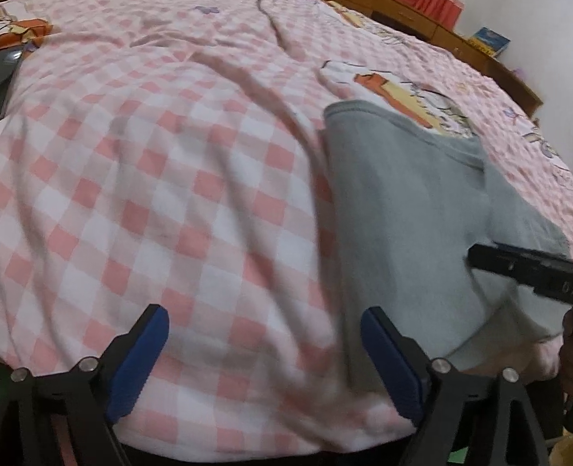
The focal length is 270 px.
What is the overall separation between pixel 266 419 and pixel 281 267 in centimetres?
8.6

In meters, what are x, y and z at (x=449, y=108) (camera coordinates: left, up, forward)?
(-0.305, 0.226, 0.399)

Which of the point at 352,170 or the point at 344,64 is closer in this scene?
the point at 352,170

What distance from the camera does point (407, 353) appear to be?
79 mm

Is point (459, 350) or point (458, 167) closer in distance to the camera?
point (459, 350)

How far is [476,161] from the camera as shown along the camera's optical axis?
20.9 centimetres

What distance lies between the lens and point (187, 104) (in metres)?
0.164

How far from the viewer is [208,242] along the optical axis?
0.137m

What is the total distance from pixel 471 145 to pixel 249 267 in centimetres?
25.1

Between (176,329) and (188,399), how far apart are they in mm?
39

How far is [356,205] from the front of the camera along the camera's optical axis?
0.147 metres

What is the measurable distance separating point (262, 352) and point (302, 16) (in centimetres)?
66.7

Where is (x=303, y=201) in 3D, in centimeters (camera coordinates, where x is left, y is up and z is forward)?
(-1.0, 1.8, 15.4)

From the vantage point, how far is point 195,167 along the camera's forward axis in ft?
0.481

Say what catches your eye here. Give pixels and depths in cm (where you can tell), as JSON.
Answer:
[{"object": "blue book", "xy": [489, 39]}, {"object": "pants", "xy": [407, 206], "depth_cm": 15.0}]

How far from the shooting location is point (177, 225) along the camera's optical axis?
136mm

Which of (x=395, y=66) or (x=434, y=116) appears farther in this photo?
(x=395, y=66)

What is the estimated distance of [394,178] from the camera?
154 mm
